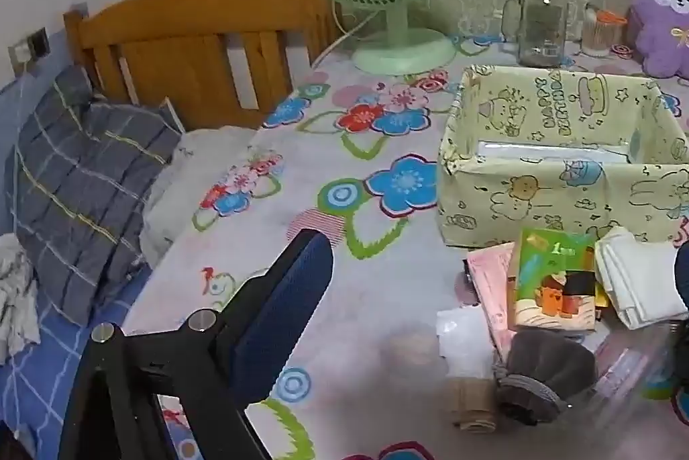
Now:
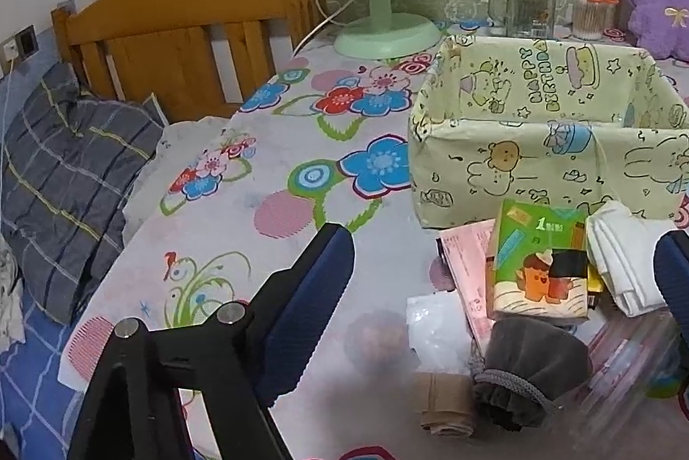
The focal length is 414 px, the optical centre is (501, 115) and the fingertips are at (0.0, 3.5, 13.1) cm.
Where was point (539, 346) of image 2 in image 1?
[555, 355]
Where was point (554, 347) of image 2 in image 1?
[567, 355]
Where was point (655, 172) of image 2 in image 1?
[656, 201]
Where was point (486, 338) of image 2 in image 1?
[507, 346]
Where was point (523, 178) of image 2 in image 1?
[540, 206]
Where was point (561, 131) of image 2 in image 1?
[575, 167]
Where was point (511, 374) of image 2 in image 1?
[531, 378]
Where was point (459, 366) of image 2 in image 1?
[485, 371]
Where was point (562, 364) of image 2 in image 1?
[573, 370]
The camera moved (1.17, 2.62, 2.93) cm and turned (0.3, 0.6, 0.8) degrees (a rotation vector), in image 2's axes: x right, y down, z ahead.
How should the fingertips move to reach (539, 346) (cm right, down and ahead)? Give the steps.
In image 1: (555, 355)
Lens distortion: too large to triangulate
Depth by eye ~ 17.8 cm
Right of the camera ~ 1.9 cm
Down from the camera ~ 11.2 cm
Offset = (right, down, depth) - fingertips = (1.9, 11.2, 17.8) - (0.0, 3.5, 13.1) = (1.9, 7.7, 4.7) cm
Between the fingers? no
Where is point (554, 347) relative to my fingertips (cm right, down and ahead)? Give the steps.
In image 1: (567, 355)
Lens distortion: too large to triangulate
Depth by eye ~ 17.8 cm
Right of the camera ~ 2.6 cm
Down from the camera ~ 11.3 cm
Offset = (right, down, depth) - fingertips = (2.6, 11.3, 17.8) - (0.0, 3.5, 13.1) = (2.6, 7.8, 4.7) cm
Between the fingers? no
